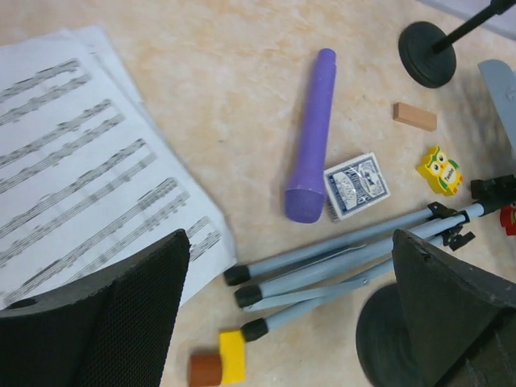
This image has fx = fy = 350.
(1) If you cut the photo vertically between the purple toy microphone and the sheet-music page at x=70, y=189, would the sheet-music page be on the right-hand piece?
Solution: No
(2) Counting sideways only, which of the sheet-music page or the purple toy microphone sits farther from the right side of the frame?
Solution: The sheet-music page
